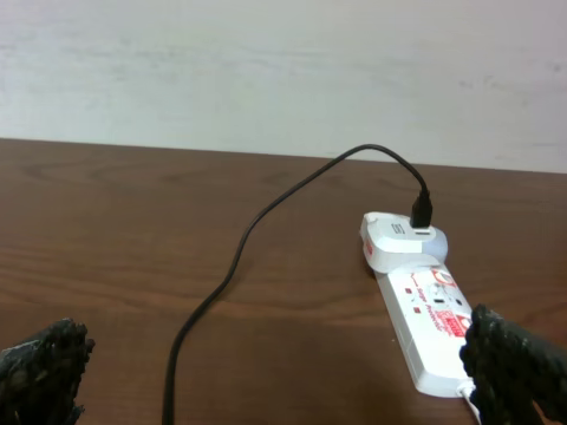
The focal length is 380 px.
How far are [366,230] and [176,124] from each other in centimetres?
36.8

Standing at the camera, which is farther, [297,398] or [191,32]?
[191,32]

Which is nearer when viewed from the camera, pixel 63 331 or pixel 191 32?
pixel 63 331

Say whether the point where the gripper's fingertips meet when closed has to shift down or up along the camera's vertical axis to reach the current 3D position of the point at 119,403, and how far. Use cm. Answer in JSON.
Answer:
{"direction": "down", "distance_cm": 9.1}

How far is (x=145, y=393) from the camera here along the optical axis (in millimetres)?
253

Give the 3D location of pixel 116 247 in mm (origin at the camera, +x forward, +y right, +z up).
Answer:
(384, -171, -36)

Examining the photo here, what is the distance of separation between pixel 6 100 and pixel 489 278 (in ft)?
2.283

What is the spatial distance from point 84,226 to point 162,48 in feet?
0.923

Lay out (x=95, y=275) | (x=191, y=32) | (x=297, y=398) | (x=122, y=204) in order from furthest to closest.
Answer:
(x=191, y=32) > (x=122, y=204) > (x=95, y=275) > (x=297, y=398)

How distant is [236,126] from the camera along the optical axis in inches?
23.52

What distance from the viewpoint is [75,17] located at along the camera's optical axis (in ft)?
1.670

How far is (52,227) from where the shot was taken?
40.3 cm

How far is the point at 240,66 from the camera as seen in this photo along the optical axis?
55.1 centimetres

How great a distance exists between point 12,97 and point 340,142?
51.3 centimetres

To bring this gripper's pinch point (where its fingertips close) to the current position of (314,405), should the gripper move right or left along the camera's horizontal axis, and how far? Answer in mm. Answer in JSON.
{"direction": "right", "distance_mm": 26}

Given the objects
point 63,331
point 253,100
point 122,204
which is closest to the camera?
point 63,331

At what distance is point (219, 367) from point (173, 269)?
0.118 meters

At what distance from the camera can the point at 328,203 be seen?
493 mm

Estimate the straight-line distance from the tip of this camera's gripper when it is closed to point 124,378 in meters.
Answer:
0.213

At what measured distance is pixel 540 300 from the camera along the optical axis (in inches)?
14.44

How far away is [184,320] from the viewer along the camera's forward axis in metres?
0.311

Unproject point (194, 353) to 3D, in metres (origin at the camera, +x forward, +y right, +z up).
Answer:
(0.284, -0.067, -0.106)

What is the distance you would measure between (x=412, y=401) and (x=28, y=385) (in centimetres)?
25.7

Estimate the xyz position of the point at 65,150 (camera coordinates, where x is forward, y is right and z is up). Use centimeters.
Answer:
(57.2, -33.6, 9.6)

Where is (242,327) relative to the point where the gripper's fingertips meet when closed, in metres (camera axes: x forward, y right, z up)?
(0.215, -0.028, -0.059)

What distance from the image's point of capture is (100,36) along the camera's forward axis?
1.713 ft

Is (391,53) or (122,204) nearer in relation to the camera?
(122,204)
